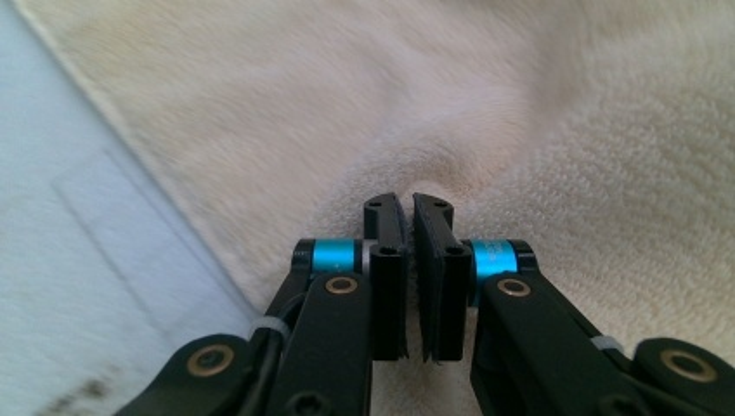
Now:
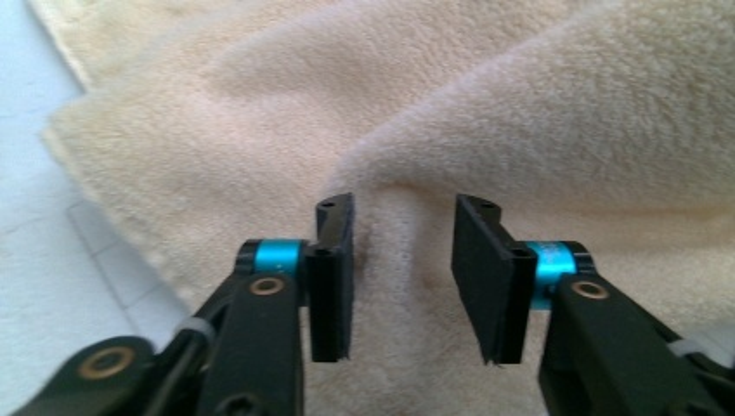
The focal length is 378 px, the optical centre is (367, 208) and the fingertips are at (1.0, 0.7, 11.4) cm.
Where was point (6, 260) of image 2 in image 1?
[0, 241]
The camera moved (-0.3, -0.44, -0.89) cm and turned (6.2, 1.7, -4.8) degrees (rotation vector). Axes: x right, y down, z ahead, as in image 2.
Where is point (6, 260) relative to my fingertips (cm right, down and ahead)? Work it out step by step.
Match in image 1: (0, 241)
Lens distortion: small
With the camera's turn undone = (0, 241) rotated by (-6.2, -1.7, 4.8) degrees = (-30, 252)
Parallax in x = -30 − 6 = -36 px
Pixels from centre = -30 − 367 = -397 px
Depth = (focal length × move right − pixels from centre × move ahead) ÷ parallax = (378 × (-0.3) − (-397) × (-0.89)) ÷ (-36) = (-113.4 − 353.33) ÷ (-36) = -466.73 ÷ (-36) = 13.0 cm
Right of the camera ≈ -12.6 cm
Down from the camera ≈ 1.8 cm
From the fingertips = (right, down, depth) − fingertips = (-12.6, 1.8, 13.0) − (1.0, 0.7, 11.4) = (-13.6, 1.1, 1.6) cm
Is that point where the fingertips would close? no
